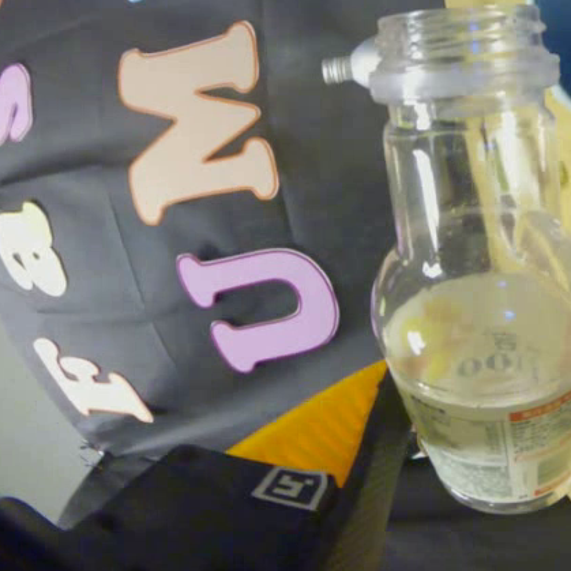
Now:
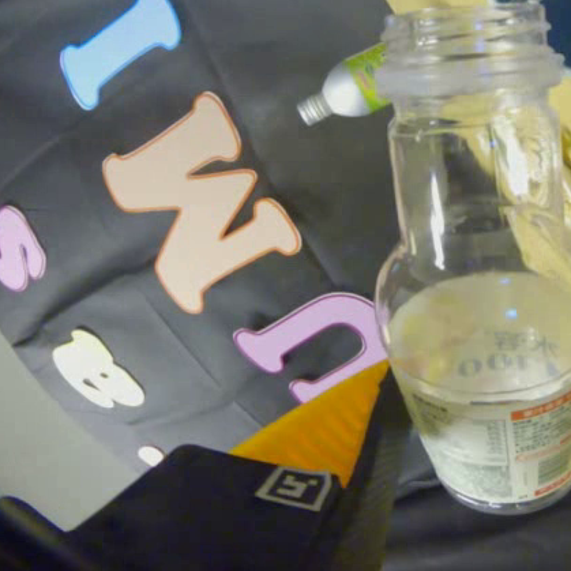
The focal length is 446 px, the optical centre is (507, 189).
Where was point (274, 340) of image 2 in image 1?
[214, 275]
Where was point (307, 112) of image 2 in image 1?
[329, 70]
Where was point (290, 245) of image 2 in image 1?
[266, 190]
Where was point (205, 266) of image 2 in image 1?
[177, 183]
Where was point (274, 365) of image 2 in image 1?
[205, 300]
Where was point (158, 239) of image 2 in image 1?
[144, 142]
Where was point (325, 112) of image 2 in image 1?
[345, 76]
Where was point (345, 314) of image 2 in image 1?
[293, 273]
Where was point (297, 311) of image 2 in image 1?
[247, 255]
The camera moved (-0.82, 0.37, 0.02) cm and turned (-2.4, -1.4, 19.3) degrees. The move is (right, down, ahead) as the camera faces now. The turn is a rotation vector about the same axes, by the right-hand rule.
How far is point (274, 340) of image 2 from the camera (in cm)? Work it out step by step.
Match in image 1: (214, 275)
Lens distortion: too large to triangulate
Depth by eye ≈ 69.5 cm
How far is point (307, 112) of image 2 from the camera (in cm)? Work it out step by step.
Match in image 1: (329, 70)
Lens distortion: too large to triangulate
Depth by eye ≈ 38.8 cm
